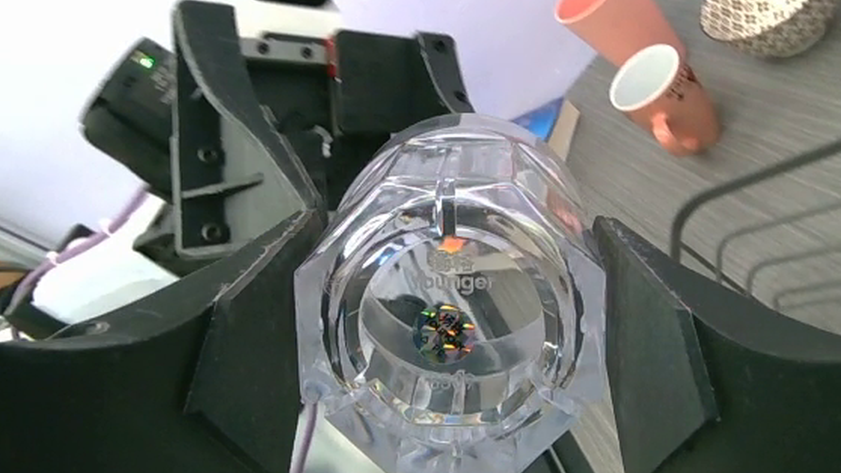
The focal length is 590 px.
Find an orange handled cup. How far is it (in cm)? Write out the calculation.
Location: (654, 89)
Opposite edges: (627, 61), (711, 145)
Span in the image = sqrt((711 - 627)^2 + (145 - 61)^2) = 119 px
Actual span ≈ 10.3 cm
Distance = focal length * actual span / span in the image = 590 * 10.3 / 119 = 51.1 cm
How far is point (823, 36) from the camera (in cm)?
49.4
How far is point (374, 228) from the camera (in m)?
0.125
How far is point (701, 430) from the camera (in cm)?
7.6
